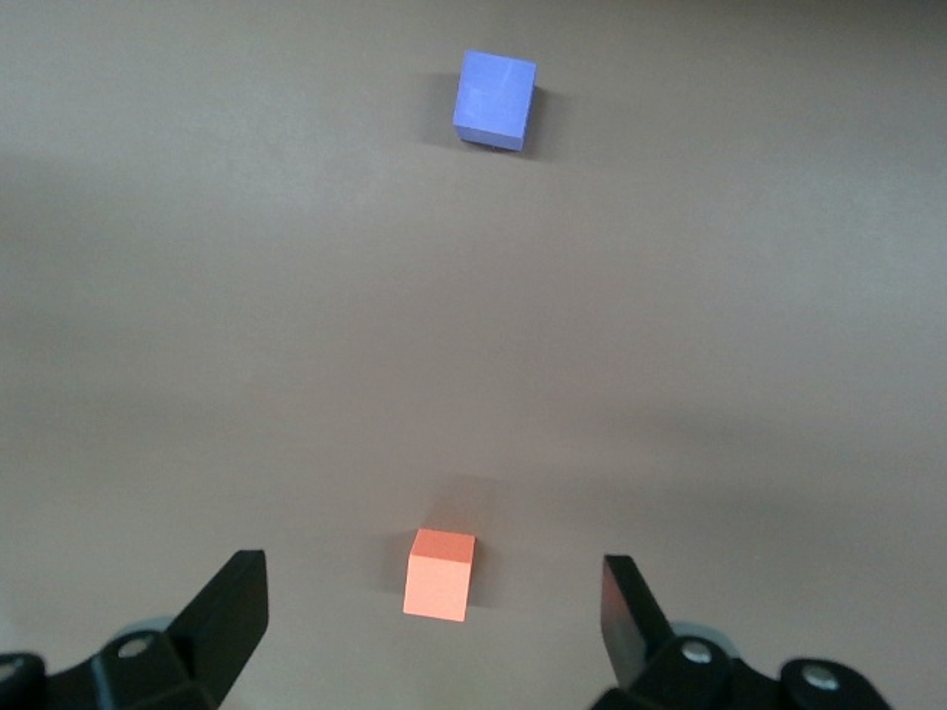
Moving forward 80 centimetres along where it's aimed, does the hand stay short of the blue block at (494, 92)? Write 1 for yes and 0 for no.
0
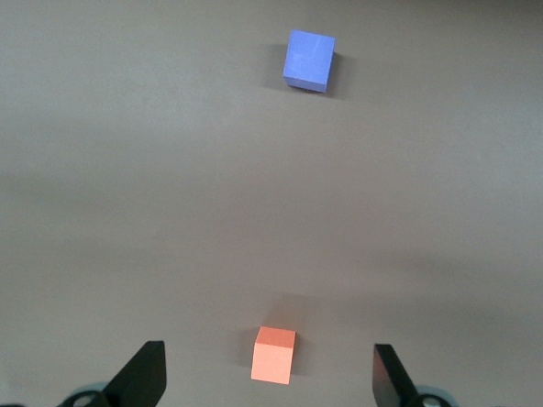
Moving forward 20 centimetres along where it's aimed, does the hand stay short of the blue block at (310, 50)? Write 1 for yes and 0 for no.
1
